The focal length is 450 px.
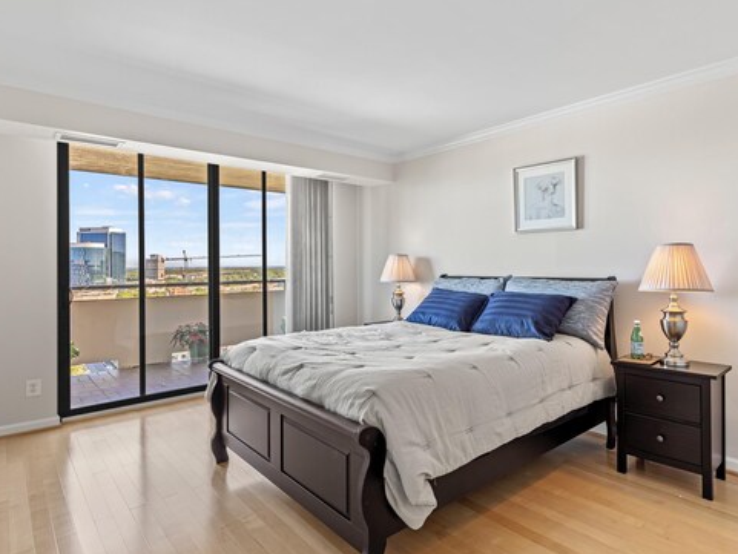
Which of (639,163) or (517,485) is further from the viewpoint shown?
(639,163)

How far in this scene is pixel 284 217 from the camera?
4963mm

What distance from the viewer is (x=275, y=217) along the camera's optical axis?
4915 millimetres

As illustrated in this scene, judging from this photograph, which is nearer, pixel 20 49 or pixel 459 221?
pixel 20 49

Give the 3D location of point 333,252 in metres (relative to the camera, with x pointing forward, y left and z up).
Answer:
(5.28, 0.40, 0.29)

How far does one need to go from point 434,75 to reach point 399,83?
0.86 feet

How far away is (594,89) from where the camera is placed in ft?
10.0

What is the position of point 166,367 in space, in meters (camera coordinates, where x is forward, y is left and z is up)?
(4.37, 1.88, -0.84)

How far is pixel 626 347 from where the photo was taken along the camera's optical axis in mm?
3147

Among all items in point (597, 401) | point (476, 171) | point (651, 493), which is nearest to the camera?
point (651, 493)

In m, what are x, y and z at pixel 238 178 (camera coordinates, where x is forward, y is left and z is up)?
(4.68, 1.31, 1.00)

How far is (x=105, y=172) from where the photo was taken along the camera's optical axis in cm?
400

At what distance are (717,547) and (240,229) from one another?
4318mm

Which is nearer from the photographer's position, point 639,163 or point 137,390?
point 639,163

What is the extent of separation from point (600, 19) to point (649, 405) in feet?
6.99

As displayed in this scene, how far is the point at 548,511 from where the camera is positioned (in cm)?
227

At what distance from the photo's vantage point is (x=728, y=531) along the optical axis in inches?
80.0

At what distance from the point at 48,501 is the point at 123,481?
1.13 feet

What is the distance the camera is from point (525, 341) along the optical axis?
2805 mm

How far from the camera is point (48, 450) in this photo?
324cm

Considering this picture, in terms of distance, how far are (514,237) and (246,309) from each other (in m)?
2.77

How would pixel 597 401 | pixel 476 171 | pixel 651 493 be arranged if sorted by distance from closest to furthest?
pixel 651 493 < pixel 597 401 < pixel 476 171

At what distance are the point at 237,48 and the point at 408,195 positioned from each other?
263 centimetres
